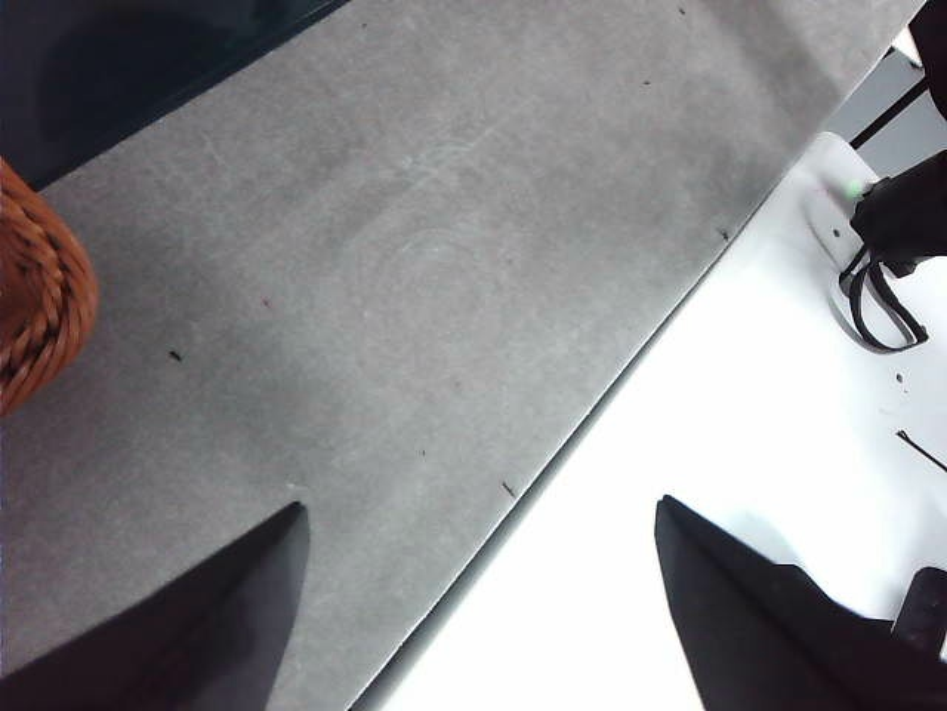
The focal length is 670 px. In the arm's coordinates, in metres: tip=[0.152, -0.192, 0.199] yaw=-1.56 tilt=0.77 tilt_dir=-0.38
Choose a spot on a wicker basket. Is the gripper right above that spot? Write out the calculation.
Wicker basket: at (48, 280)
Spot straight below the gripper: (339, 561)
Gap right in the image ≈ -0.105 m
Gap up in the image ≈ 0.078 m
Image right, in the arm's axes = (cos(yaw), sin(yaw)) = (cos(-1.56), sin(-1.56)) = (0.011, -1.000)
Image up, in the arm's axes = (-sin(yaw), cos(yaw)) = (1.000, 0.011)
Move = gap right * image right + gap up * image up = -0.105 * (0.011, -1.000) + 0.078 * (1.000, 0.011) = (0.077, 0.106) m
New position = tip + move = (0.152, -0.192) + (0.077, 0.106) = (0.229, -0.086) m
Length of the move = sqrt(0.077^2 + 0.106^2) = 0.131 m
Lined up (within 0.02 m)? 0.131 >= 0.02, so no
